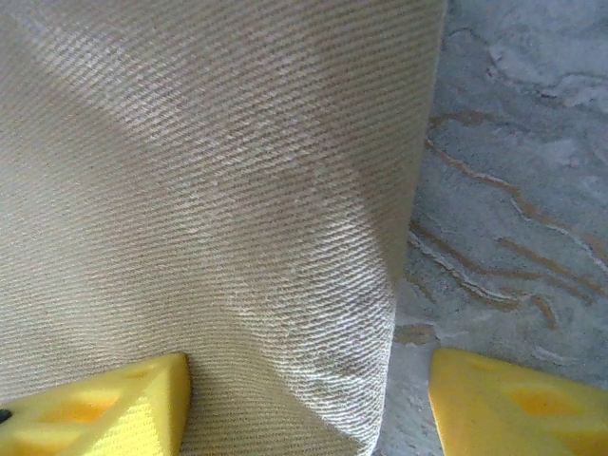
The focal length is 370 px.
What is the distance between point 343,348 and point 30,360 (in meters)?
0.09

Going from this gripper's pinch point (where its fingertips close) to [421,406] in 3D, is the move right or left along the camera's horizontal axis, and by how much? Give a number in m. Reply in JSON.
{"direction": "right", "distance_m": 0.030}

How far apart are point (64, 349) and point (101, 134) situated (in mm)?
60

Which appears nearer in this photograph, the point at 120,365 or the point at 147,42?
the point at 147,42

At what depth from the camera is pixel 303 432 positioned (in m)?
0.09

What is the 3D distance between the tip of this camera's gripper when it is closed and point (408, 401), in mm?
29

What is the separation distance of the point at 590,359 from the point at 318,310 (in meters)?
0.06

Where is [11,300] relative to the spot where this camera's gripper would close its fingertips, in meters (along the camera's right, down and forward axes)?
(-0.081, -0.016, 0.006)

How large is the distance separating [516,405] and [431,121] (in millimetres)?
56

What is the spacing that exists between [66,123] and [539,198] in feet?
0.33

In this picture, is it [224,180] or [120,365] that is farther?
[120,365]

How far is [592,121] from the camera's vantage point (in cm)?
6.7

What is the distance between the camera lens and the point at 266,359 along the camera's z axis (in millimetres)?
82

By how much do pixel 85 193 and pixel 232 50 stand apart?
1.90 inches

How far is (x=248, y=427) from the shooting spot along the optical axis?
3.51 inches

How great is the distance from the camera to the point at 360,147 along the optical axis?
67 mm

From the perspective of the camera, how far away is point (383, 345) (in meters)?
0.09

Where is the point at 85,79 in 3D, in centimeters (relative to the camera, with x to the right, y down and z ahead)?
(-4.4, -3.0, 7.4)

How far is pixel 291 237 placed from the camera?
73 mm

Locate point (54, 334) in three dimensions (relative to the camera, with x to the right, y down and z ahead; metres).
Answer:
(-0.067, 0.028, 0.098)

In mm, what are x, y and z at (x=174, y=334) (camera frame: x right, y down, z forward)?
(-32, 26, 90)

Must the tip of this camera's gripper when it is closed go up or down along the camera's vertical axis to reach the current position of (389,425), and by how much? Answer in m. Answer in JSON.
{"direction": "down", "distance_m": 0.020}

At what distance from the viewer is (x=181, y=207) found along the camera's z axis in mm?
78

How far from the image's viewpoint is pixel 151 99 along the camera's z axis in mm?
72
